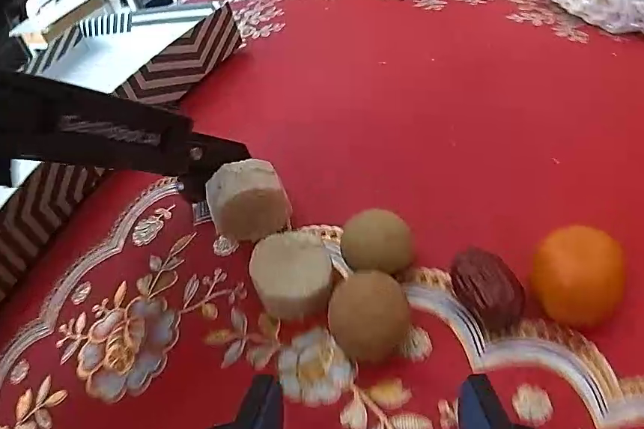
estimated width of the brown round fruit at (x=369, y=308) (mm):
25
less depth (the orange at (x=577, y=277) vs the pale beige fruit chunk at (x=245, y=193)):
orange
